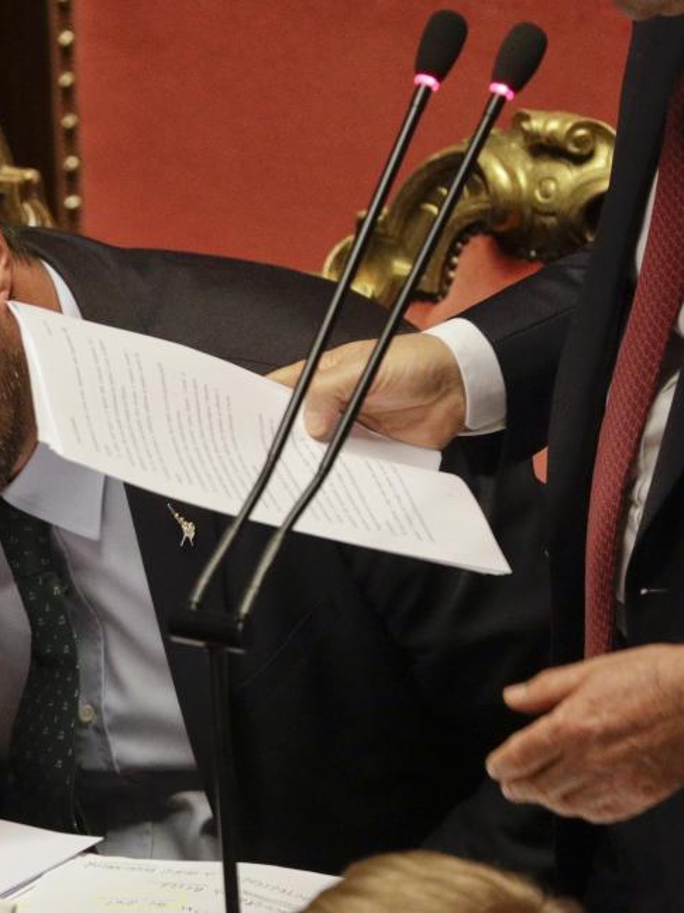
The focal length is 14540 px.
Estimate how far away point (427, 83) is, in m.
7.47
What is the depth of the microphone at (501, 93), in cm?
746.0
